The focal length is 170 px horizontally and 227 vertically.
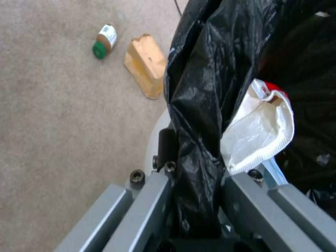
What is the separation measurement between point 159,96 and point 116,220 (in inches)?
22.52

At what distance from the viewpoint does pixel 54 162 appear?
41.5 cm

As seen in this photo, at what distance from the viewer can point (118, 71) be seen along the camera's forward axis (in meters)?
0.591

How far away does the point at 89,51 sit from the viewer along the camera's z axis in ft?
1.812

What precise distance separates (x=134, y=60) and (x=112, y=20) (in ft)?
0.582

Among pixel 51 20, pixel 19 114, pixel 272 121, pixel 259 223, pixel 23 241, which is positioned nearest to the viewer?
pixel 259 223

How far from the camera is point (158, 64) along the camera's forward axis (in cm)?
57.8

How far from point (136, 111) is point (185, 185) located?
49.8cm

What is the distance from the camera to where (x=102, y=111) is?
0.511m

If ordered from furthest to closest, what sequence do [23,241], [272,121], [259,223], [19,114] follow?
[19,114] → [23,241] → [272,121] → [259,223]

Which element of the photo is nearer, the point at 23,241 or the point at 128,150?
the point at 23,241

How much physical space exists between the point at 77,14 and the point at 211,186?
651 mm

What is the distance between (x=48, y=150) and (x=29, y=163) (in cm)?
4.1

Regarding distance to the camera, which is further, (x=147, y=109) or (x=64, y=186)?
(x=147, y=109)

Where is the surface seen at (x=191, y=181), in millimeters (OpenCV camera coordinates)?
(12, 21, 87)

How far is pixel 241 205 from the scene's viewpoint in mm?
80

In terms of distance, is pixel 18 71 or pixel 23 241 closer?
pixel 23 241

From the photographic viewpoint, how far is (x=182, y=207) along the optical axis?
0.087 m

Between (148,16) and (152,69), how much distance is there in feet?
0.962

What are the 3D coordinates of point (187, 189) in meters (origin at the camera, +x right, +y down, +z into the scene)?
(0.011, 0.025, 0.087)

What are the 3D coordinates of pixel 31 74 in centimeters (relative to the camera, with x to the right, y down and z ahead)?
(-35.1, -9.7, 44.3)

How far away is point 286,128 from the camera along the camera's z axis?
0.159m

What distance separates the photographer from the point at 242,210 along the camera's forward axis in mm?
80
